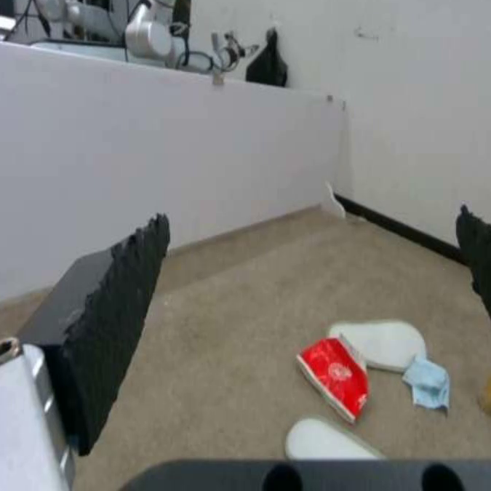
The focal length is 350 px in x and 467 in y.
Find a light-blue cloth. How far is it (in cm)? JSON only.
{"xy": [430, 380], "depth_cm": 79.0}
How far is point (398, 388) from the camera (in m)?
0.796
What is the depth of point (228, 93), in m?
1.121
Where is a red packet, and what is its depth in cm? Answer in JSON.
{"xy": [335, 368], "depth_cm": 75.2}
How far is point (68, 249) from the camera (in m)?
0.825
